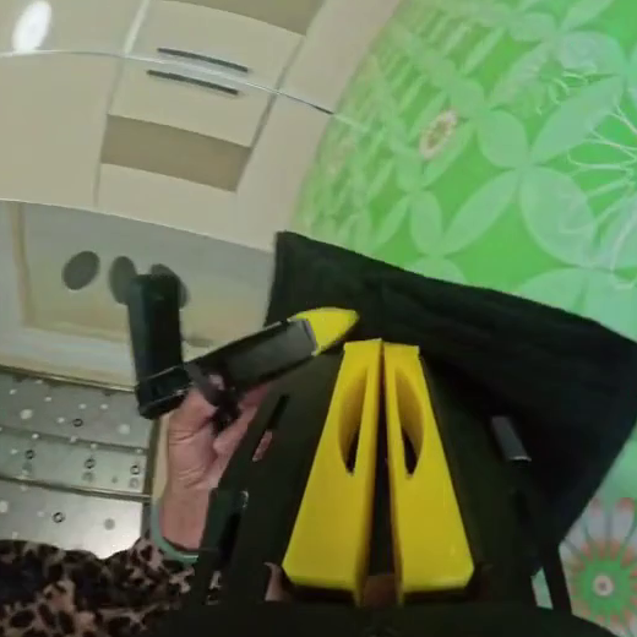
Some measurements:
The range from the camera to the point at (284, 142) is 0.89 m.
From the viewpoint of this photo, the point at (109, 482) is 1.70 m away.
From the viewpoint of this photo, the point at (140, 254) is 1.89 m away.
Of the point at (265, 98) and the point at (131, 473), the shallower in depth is the point at (265, 98).
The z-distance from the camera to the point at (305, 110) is 0.84 m.
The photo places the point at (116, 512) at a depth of 1.58 m.
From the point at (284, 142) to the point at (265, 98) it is 0.13 m.
